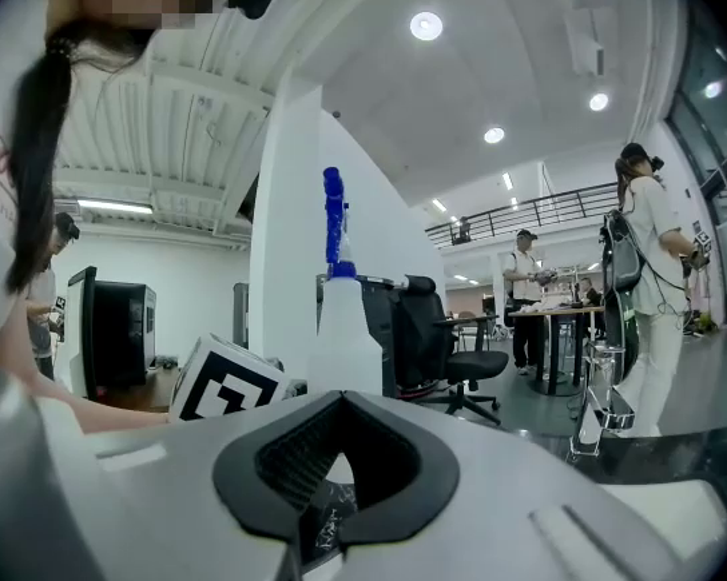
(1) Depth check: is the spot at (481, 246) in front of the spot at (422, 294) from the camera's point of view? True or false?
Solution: false
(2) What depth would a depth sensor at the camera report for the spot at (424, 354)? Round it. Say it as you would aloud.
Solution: one hundred thirty centimetres
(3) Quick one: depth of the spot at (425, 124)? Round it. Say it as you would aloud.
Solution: four hundred eight centimetres
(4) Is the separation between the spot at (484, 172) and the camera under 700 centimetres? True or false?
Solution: true
